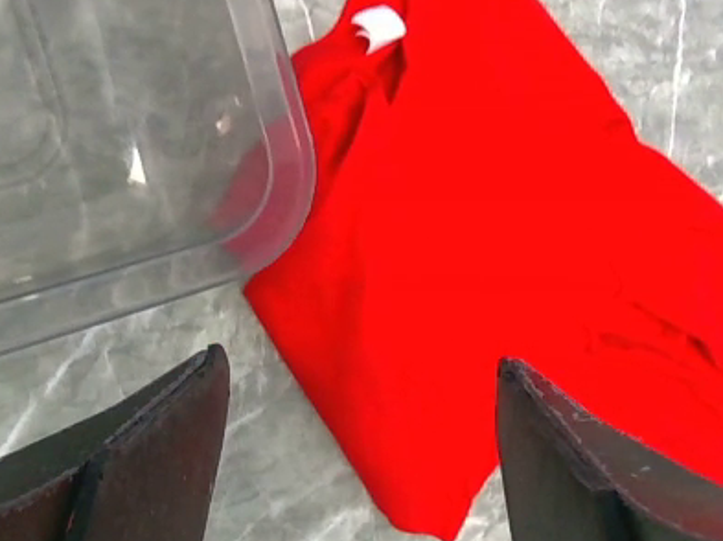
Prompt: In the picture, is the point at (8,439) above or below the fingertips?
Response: below

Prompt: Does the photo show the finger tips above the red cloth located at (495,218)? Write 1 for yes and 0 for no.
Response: 0

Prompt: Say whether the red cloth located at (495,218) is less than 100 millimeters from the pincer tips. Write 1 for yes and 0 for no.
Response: 0

